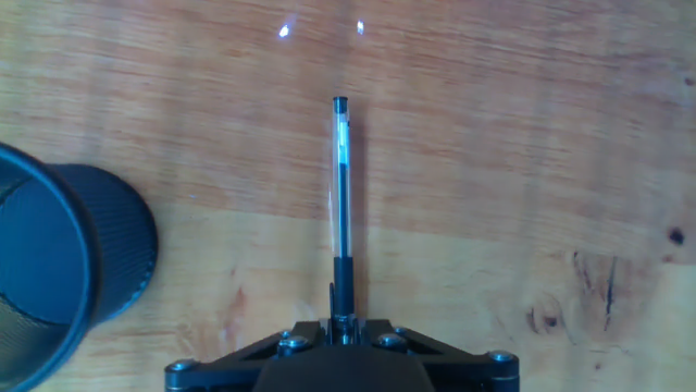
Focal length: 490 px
point (x=387, y=216) depth value (millimeters) ... 262
point (x=13, y=20) depth value (millimeters) ... 241
more distant of point (x=41, y=232) / point (x=629, y=279) ... point (x=629, y=279)
measured depth of point (x=250, y=270) (millimeters) ... 255
point (x=651, y=103) depth (millimeters) ... 279
point (x=149, y=125) camera depth (millimeters) ... 248
